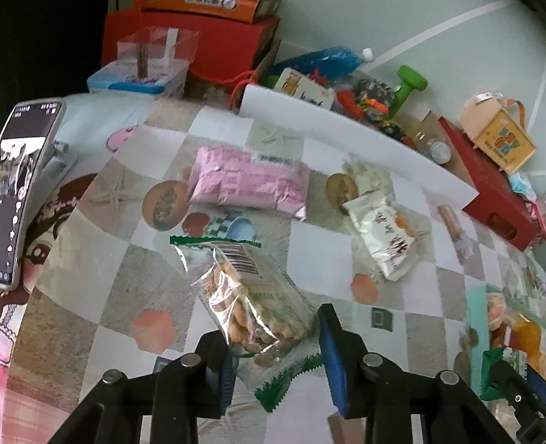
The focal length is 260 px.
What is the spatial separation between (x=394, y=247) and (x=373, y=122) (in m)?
0.314

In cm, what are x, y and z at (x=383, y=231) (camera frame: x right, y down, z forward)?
(10.7, 0.8, 24.1)

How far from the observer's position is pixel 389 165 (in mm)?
349

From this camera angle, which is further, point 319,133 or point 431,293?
point 319,133

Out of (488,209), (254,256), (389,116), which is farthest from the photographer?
(389,116)

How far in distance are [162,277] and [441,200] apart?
0.379m

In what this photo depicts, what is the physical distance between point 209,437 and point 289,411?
0.187 ft

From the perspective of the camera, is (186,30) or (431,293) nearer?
(431,293)

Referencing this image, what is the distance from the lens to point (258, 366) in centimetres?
9.6

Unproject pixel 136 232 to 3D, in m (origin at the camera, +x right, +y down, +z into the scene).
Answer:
(-0.106, 0.006, 0.185)

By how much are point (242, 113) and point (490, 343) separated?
43.9 centimetres

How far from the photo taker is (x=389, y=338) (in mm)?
197

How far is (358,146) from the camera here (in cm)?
33.7

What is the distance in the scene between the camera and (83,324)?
131 mm

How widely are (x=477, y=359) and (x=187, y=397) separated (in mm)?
301

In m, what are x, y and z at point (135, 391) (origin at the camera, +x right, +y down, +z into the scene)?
(-0.043, 0.051, 0.061)

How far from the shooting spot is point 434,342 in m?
0.207

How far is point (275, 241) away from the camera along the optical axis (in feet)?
0.723

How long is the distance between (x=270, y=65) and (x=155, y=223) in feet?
1.485

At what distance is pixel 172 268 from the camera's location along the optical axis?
0.588 ft

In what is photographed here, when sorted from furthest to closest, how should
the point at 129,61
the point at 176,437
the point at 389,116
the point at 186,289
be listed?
the point at 389,116 → the point at 129,61 → the point at 186,289 → the point at 176,437

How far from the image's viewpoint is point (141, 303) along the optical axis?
0.518ft

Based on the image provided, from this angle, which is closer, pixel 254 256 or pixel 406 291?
pixel 254 256
